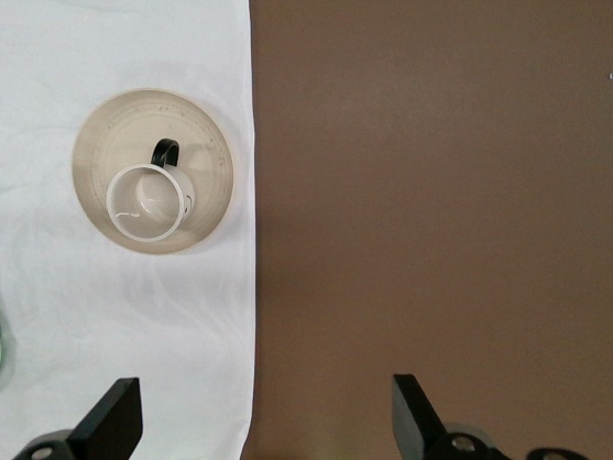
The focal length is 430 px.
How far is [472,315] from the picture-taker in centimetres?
63.2

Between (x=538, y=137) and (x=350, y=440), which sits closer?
(x=538, y=137)

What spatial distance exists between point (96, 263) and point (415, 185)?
0.478 meters

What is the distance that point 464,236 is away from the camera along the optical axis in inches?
24.02

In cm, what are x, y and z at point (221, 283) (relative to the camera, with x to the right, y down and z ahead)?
(-12.5, 7.9, 62.4)

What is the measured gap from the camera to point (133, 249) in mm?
598

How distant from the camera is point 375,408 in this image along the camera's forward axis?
0.662 m

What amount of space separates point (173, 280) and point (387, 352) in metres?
0.339

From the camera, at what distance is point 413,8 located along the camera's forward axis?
55.7 centimetres

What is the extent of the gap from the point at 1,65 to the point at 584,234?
851 millimetres

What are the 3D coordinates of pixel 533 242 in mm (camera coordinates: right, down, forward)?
(322, 18, 611)

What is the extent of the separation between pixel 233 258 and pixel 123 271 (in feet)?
0.547

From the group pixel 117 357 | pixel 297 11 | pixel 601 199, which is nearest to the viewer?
pixel 297 11

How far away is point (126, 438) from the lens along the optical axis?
0.134 metres

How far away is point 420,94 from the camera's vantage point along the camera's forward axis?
576 mm

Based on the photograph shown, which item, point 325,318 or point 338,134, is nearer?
point 338,134

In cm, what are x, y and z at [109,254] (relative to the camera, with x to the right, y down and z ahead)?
(-29.1, 3.7, 61.9)

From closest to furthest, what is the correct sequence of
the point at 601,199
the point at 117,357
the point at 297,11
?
the point at 297,11, the point at 601,199, the point at 117,357

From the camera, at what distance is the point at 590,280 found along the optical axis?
0.619m

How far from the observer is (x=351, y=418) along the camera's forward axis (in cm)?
66.6

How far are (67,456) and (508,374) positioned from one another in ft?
2.220

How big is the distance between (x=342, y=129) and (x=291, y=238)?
6.65 inches

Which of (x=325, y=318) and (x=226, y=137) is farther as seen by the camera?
(x=325, y=318)
